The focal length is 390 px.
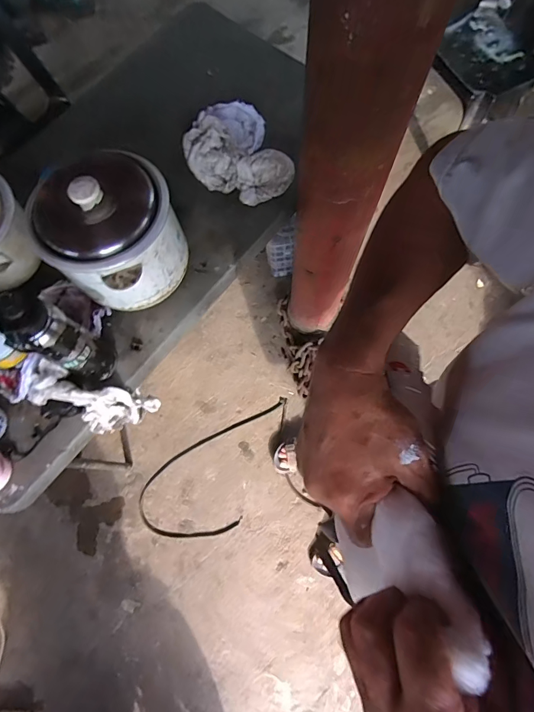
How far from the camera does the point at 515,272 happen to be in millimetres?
261

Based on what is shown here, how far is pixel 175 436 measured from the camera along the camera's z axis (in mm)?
1416

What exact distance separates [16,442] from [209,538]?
77.4 centimetres

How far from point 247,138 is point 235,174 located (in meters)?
0.12

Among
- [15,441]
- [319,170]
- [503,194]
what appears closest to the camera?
[503,194]

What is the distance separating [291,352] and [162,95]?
85.9cm

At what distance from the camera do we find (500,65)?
4.607 ft

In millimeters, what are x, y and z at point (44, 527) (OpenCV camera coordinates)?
(-738, 569, 1325)

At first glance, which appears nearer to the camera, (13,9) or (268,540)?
(268,540)

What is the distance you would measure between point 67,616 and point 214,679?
0.51m

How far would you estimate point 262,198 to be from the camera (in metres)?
0.87

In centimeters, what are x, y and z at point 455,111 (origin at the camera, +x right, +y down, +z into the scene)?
(85.3, -110.5, 172.6)

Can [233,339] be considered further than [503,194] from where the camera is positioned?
Yes

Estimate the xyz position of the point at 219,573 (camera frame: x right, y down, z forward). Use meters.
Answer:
(-0.155, 0.717, 1.292)

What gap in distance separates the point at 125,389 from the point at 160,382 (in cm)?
70.3

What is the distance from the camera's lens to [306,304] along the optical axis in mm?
1187

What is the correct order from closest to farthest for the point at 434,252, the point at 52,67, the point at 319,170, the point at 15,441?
the point at 434,252 → the point at 319,170 → the point at 15,441 → the point at 52,67

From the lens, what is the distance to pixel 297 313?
4.239 feet

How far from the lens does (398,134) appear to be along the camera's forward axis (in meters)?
0.57

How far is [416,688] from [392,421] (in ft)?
0.47

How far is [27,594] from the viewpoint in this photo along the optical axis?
1.28 meters

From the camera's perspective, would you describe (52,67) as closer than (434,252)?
No

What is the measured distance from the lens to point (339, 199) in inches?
27.25
